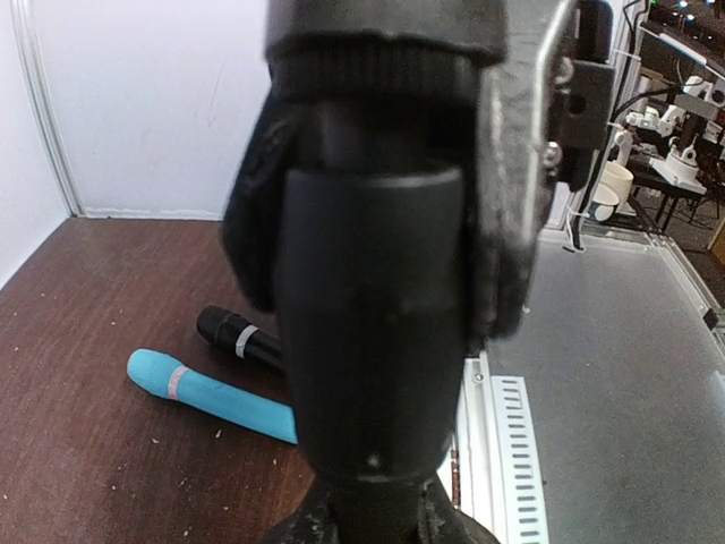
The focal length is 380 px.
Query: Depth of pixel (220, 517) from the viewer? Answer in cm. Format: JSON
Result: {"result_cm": 27.1}
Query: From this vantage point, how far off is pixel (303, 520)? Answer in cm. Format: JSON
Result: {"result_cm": 6.9}
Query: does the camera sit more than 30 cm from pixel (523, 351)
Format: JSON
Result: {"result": true}
